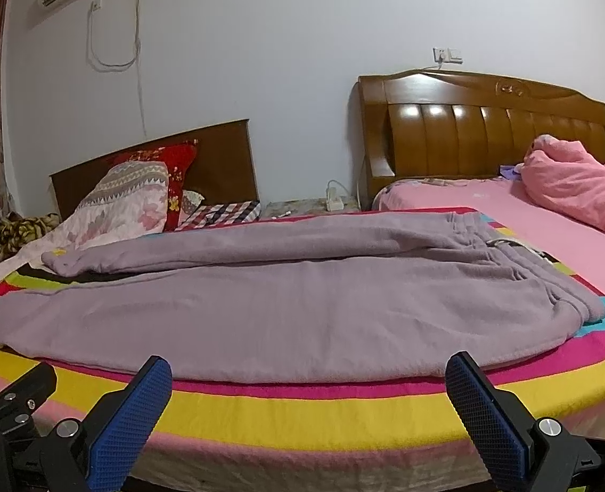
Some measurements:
- Using depth, how far is pixel (215, 447) from pixel (86, 180)?
- 2.18m
- How far back from the lens is pixel (215, 447)?
- 0.19m
- Could you check if pixel (92, 196) is closer to the camera than 3m?
- yep
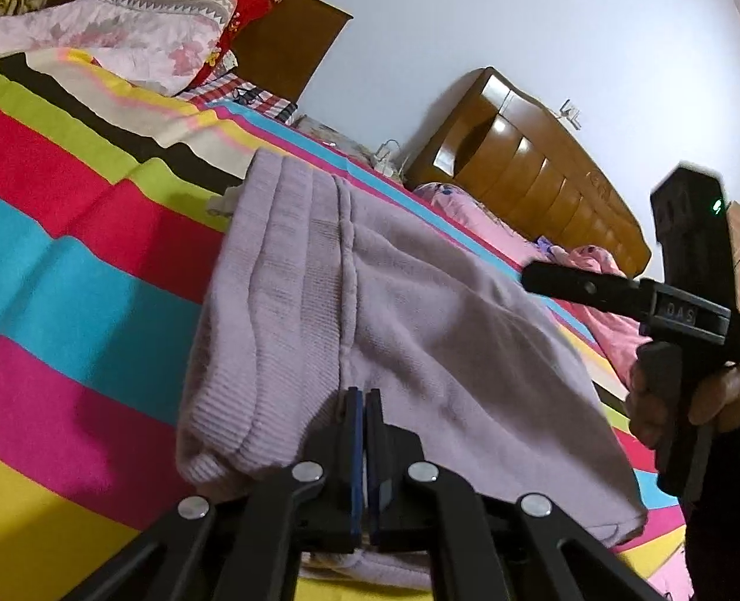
- Using depth, how far is pixel (477, 48) from pixel (435, 293)?
- 1.62m
- How far back from the lens is pixel (355, 461)?
- 0.09m
- Could you check if pixel (642, 415) is closer to the camera than 0.08m?
- nope
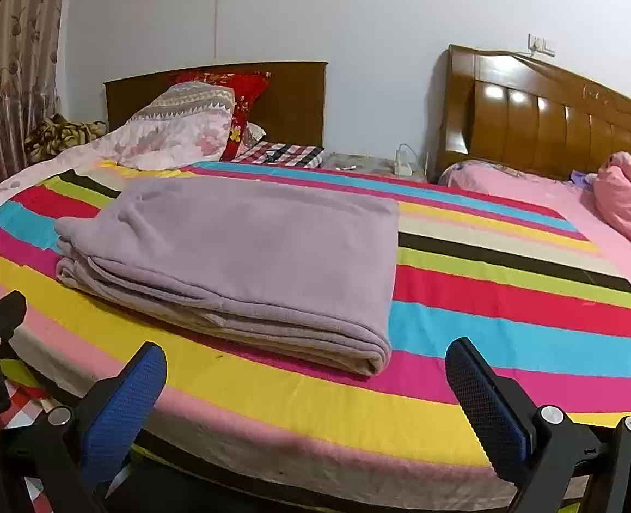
- Using depth, how far is pixel (312, 313) from pixel (59, 42)?
- 2.74m
- How far back from the lens is pixel (420, 469)?
- 0.15m
- Could you check if pixel (503, 35) is closer to the camera than 0.94m?
- nope
